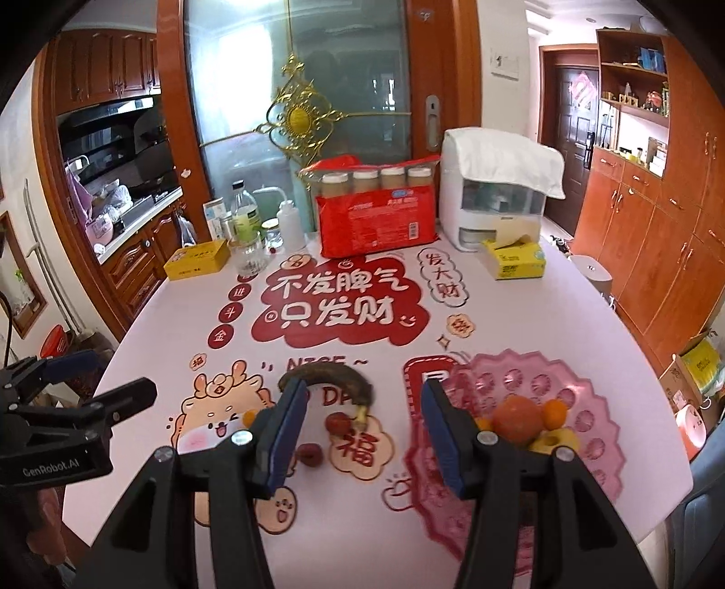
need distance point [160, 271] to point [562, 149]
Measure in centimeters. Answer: About 385.8 cm
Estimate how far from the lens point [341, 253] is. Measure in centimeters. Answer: About 62.9 cm
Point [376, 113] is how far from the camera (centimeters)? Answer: About 58.8 cm
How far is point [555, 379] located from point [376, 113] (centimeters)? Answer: About 71.0 cm
